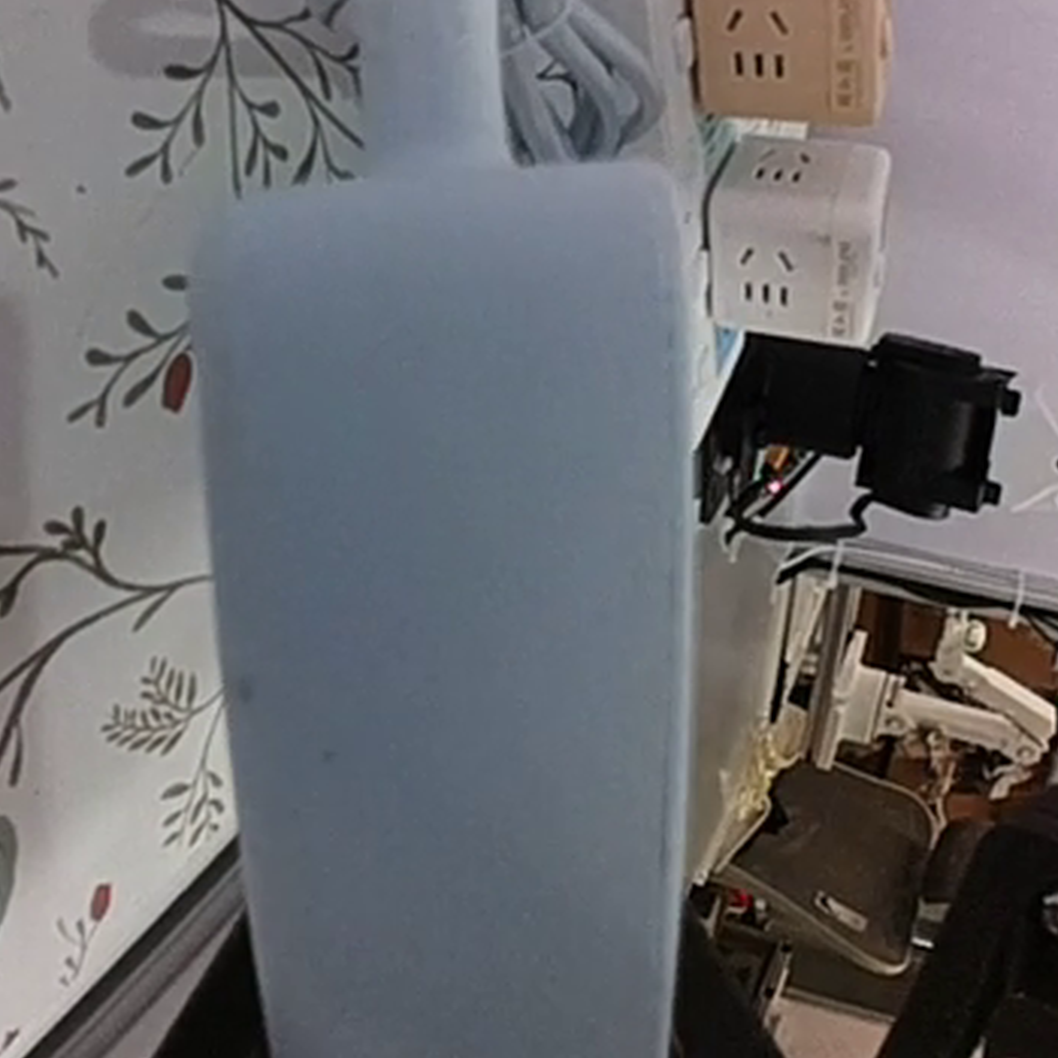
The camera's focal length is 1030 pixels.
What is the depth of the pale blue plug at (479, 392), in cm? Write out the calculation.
Real size ≈ 2.6 cm
Opposite edges: (201, 392), (693, 392)
Size in the image = 693 − 201 = 492 px
Distance from the camera = focal length × real size / size in the image = 1030 × 2.6 / 492 = 5.4 cm
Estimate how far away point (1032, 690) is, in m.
1.200
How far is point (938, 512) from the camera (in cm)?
49.7
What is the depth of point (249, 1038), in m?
0.070
